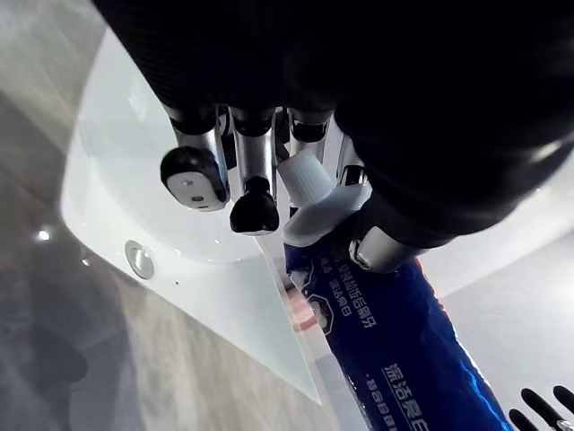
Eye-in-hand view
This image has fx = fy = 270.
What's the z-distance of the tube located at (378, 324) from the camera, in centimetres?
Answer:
8.7 cm
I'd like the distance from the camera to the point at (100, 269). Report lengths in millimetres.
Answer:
134 mm
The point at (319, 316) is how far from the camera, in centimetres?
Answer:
10.1 cm
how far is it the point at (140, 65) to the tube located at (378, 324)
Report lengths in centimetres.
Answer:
9.7 cm
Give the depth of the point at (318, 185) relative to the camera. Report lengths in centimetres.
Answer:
11.4 cm
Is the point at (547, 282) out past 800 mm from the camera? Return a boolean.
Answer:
True
